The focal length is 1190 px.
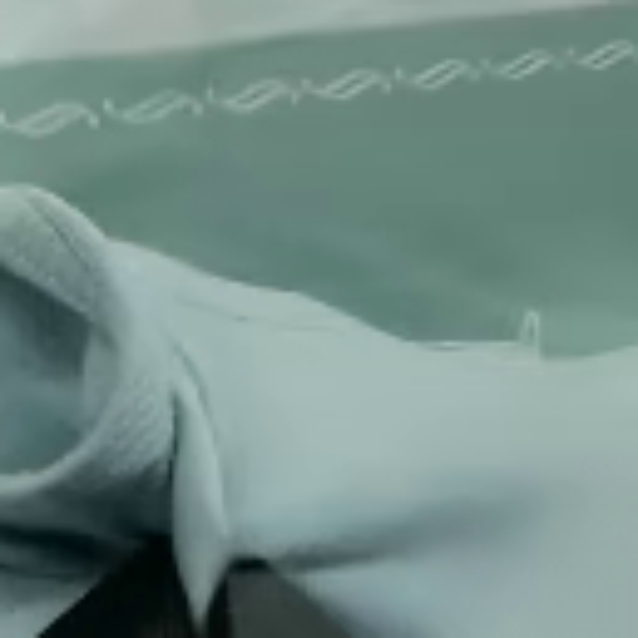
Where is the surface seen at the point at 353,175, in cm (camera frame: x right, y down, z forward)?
(1.2, -4.9, 41.1)

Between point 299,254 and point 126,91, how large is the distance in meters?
0.08

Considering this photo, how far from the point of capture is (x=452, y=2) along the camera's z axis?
0.43 m

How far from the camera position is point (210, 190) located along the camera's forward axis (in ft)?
1.28

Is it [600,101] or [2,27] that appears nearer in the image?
[2,27]

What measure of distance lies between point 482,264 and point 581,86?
0.08m

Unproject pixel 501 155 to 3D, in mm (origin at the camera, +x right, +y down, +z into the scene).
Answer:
(65, -58, 435)

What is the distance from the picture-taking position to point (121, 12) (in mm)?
384

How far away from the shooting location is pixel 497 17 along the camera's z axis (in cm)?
43.8

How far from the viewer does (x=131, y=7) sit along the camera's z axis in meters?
0.39

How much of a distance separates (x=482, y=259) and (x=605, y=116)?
0.249 ft

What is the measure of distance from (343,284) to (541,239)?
8.0 centimetres

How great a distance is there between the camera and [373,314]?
41.0cm

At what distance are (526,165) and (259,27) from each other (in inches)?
4.30

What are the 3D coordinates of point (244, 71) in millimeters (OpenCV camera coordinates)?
(-25, -82, 399)

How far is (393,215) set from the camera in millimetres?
416

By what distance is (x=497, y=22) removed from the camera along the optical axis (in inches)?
17.25

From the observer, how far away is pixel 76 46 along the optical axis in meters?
0.38

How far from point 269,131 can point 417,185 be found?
0.186 ft
